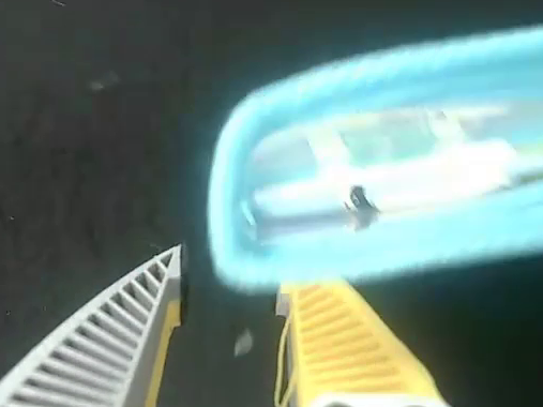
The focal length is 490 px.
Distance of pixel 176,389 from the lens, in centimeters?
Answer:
25.5 cm
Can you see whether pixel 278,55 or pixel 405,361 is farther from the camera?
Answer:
pixel 278,55
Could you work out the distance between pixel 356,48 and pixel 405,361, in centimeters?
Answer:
26.6 cm
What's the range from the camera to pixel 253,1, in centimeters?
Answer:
34.9 cm
